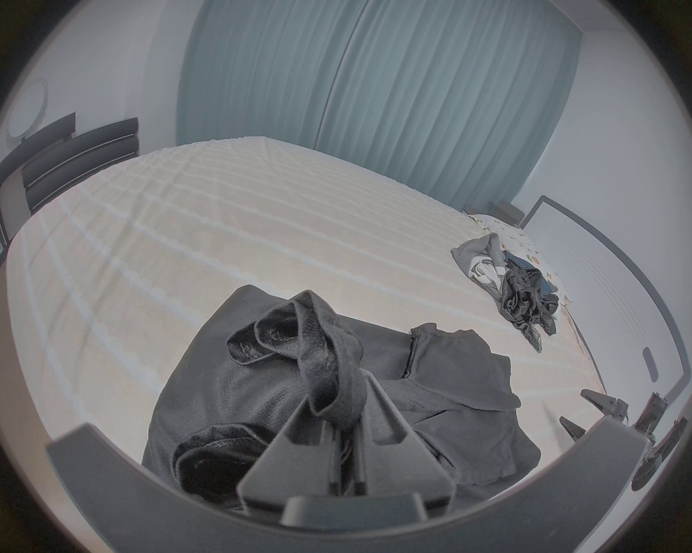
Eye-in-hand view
Tell me: point x=366, y=387 or point x=421, y=215, which is nearer the camera?
A. point x=421, y=215
B. point x=366, y=387
Answer: B
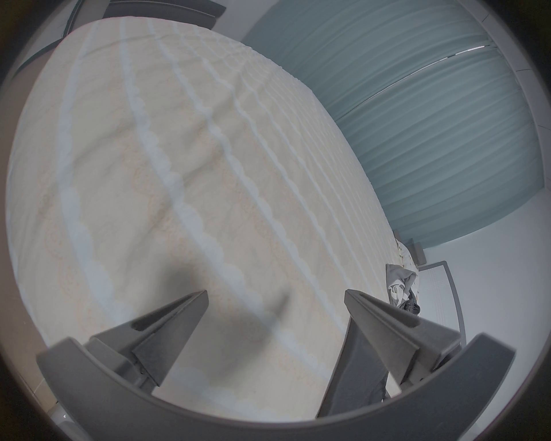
Tell me: point x=145, y=144 or point x=337, y=137, which is nearer the camera?
A. point x=145, y=144
B. point x=337, y=137
Answer: A
